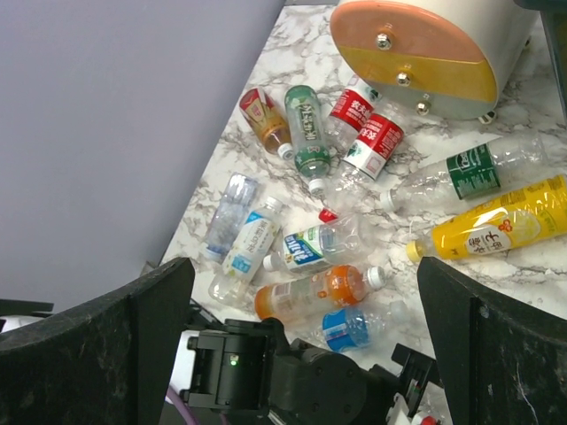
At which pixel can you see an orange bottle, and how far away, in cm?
(324, 289), 56.5 cm

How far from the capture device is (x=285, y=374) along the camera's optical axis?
30.7 centimetres

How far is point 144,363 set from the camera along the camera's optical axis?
110mm

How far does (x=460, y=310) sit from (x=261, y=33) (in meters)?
1.00

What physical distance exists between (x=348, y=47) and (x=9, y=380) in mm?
537

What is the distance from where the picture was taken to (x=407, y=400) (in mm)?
360

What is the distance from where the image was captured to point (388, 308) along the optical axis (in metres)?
0.53

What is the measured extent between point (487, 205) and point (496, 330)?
0.44 m

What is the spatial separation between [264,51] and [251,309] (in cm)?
60.3

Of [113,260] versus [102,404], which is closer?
[102,404]

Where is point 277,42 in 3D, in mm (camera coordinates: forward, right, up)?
(909, -12, 401)

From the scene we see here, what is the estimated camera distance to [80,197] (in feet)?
2.65

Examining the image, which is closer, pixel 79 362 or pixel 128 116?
pixel 79 362

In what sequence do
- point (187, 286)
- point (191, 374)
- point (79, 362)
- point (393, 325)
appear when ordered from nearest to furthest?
point (79, 362)
point (187, 286)
point (191, 374)
point (393, 325)

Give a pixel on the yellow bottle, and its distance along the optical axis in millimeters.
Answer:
(500, 226), 439 millimeters

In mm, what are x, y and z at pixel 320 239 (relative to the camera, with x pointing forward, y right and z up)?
(593, 58, -42)

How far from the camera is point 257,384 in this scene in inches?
14.29

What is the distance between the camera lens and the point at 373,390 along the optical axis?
0.37 meters

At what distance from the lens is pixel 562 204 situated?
397 millimetres
